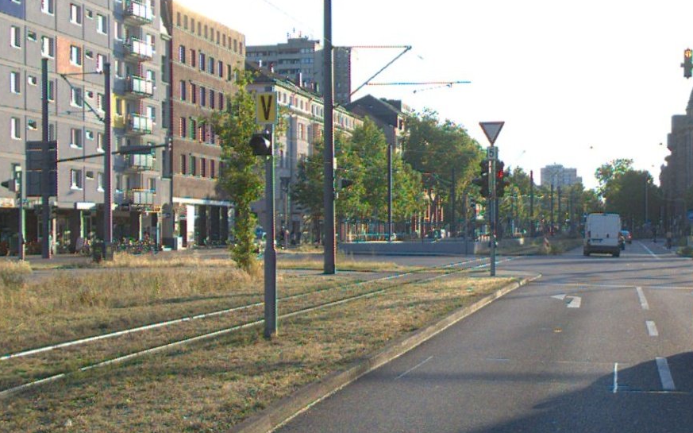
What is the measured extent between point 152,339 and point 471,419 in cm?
822

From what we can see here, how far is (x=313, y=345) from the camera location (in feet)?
51.6

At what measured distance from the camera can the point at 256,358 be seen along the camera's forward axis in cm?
1414

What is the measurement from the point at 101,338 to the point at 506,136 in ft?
78.2

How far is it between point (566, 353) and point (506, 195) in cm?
2485

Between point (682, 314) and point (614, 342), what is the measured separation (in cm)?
588

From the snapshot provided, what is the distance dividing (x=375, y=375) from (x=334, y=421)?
2.99 m

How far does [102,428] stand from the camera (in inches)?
365

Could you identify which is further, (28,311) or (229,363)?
(28,311)

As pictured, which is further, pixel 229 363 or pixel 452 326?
pixel 452 326

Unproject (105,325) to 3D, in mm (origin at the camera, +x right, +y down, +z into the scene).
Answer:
(-3683, 1592, 20032)

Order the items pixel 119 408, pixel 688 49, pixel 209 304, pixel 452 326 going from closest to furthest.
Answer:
pixel 119 408, pixel 452 326, pixel 209 304, pixel 688 49

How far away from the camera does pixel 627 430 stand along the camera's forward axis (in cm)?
970

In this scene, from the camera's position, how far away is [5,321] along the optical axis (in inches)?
830

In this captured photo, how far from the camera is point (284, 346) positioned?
15.8 meters

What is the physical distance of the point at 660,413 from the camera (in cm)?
1064

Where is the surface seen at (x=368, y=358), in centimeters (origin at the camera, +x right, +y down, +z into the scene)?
(24, 143, 1356)

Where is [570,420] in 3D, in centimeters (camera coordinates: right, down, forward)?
(181, 157, 1024)

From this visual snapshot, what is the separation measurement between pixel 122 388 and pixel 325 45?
101 feet

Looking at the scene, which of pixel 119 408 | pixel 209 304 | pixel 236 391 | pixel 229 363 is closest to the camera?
pixel 119 408

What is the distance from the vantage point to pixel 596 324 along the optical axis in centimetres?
1989

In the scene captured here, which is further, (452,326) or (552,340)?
(452,326)

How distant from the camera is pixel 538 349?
1599 centimetres
